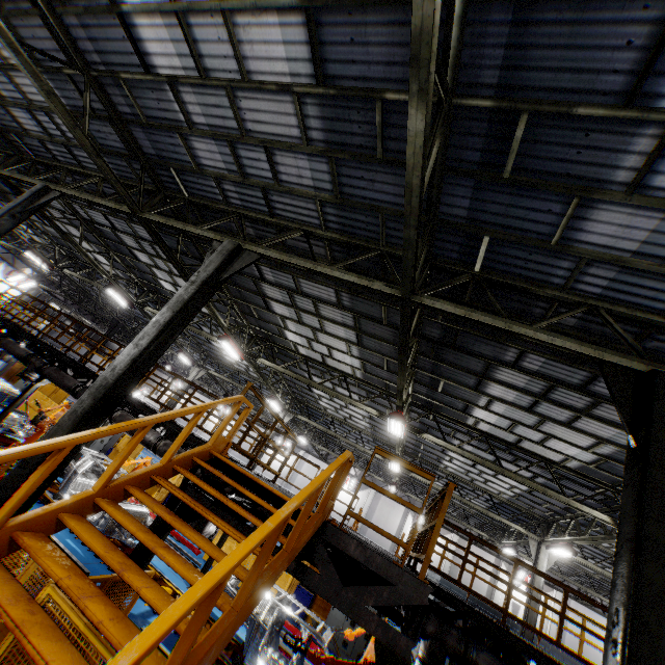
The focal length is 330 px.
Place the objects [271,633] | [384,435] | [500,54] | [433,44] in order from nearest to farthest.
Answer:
[433,44] < [500,54] < [271,633] < [384,435]

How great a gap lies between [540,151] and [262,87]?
14.0 feet

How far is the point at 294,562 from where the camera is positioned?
470 centimetres

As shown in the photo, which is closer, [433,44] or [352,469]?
[433,44]

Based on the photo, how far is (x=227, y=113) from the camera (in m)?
6.22

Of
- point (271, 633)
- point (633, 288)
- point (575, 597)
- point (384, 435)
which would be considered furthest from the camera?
point (575, 597)

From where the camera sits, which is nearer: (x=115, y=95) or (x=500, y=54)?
(x=500, y=54)

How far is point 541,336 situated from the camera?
5.32 metres

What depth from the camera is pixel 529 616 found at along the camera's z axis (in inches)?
572

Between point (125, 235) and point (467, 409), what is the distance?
587 inches

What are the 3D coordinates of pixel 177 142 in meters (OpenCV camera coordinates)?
(-3.53, -4.31, 7.56)

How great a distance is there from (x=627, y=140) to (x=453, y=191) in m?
2.07

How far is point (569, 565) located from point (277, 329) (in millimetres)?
25625

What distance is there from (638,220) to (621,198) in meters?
0.46

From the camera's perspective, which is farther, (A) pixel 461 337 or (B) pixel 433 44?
(A) pixel 461 337

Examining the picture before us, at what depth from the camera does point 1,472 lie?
663cm

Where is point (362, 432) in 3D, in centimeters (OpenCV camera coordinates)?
(187, 633, 2098)

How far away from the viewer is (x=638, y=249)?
4621mm

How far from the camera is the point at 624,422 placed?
4.48 meters

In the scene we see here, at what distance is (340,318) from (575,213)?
669 cm

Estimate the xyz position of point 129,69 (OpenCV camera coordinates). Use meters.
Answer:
(-3.98, -5.16, 6.51)

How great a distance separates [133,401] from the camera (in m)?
11.2

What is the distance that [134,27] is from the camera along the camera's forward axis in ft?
18.7
